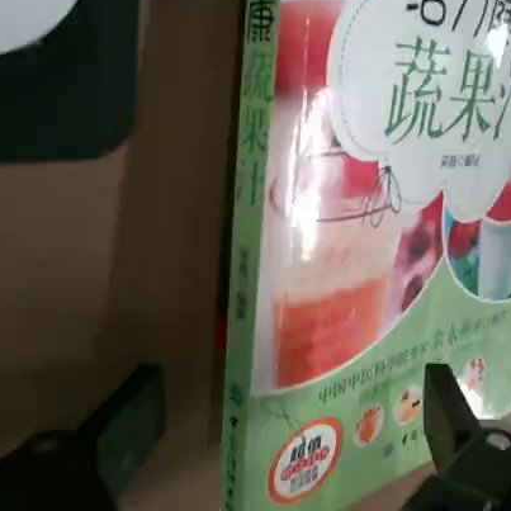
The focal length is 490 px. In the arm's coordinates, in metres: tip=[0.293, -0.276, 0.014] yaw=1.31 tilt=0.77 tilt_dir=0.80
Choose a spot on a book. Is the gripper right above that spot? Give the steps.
Book: pixel (410, 155)
Spot straight below the gripper: (296, 373)
Gap right in the image ≈ 0.048 m
Gap up in the image ≈ 0.061 m
Image right, in the arm's axes = (cos(yaw), sin(yaw)) = (cos(1.31), sin(1.31)) = (0.258, 0.966)
Image up, in the arm's axes = (-sin(yaw), cos(yaw)) = (-0.966, 0.258)
Move = gap right × image right + gap up × image up = 0.048 × (0.258, 0.966) + 0.061 × (-0.966, 0.258) = (-0.047, 0.062) m
Goal = tip + move = (0.293, -0.276) + (-0.047, 0.062) = (0.246, -0.214) m
Distance to move = √((-0.047)² + 0.062²) = 0.078 m
Lined up (within 0.02 m)? 0.078 ≥ 0.02, so no
